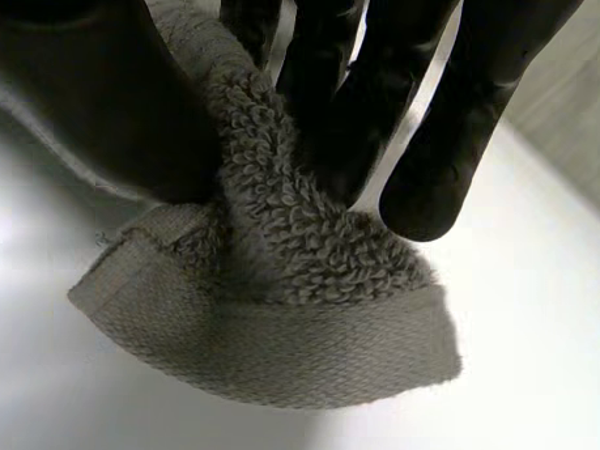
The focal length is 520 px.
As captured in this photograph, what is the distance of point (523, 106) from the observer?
0.750 m

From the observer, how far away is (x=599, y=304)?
1.585 feet

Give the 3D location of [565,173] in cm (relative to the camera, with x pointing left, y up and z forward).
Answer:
(-35.6, 6.9, 72.4)

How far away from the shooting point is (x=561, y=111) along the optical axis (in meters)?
0.721

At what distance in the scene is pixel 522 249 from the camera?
0.478 metres

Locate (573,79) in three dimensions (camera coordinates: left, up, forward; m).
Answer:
(-0.357, 0.190, 0.709)

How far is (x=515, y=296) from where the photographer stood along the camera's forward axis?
1.320ft

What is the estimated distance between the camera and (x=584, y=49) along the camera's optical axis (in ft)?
2.286

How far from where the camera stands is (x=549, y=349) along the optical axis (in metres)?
0.372

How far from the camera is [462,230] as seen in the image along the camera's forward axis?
43.5 cm

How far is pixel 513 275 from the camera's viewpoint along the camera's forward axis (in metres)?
0.429

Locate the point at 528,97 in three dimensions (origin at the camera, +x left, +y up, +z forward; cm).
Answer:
(-31.6, 17.6, 74.5)
